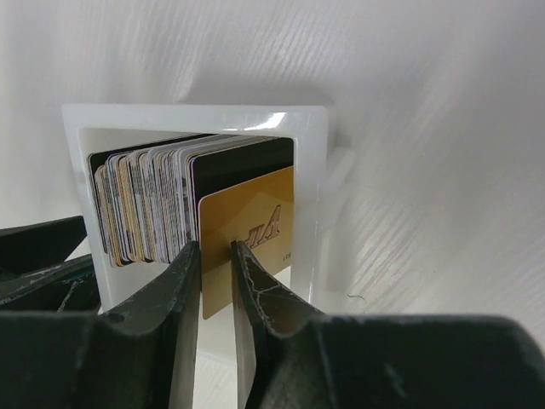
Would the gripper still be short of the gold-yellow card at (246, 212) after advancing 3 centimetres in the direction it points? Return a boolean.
False

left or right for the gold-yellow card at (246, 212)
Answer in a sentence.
Relative to my fingers, the gold-yellow card at (246, 212) is on my right.

